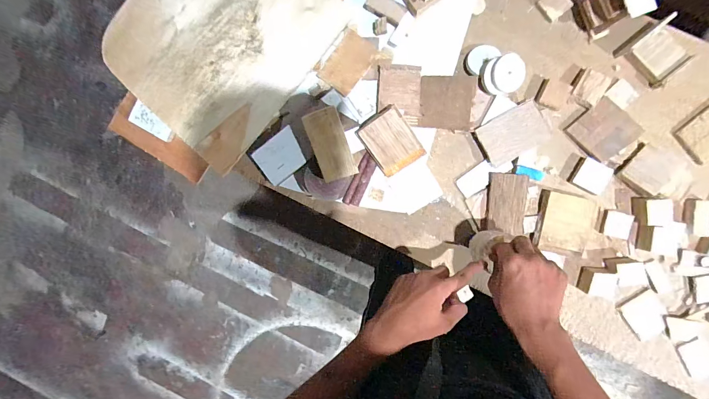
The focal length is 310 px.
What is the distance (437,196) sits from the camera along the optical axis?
1.804 feet

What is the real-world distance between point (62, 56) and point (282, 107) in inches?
56.15

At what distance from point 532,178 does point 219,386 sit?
4.966ft

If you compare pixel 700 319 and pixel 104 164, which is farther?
pixel 104 164

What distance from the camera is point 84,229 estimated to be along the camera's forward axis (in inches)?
57.15

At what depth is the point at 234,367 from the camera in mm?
1391

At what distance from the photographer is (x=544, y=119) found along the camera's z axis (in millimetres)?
515

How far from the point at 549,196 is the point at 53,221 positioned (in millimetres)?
1943

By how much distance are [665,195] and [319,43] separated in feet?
1.996

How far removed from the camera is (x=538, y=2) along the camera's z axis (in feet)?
1.673

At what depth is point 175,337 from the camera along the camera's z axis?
145.5cm

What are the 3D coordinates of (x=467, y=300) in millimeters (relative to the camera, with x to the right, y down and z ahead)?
(168, 151, 468)

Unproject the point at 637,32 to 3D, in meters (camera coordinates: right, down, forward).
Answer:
(0.451, -0.265, 0.501)

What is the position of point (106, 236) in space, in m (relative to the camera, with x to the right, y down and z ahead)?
(-1.128, 0.167, 1.434)

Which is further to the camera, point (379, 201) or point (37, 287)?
point (37, 287)

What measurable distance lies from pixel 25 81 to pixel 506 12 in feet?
5.954

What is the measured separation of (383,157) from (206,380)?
1475 millimetres

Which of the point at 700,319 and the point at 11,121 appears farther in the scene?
the point at 11,121

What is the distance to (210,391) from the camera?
1.421 metres

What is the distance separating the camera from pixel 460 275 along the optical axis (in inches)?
17.67

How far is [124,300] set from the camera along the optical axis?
4.800ft
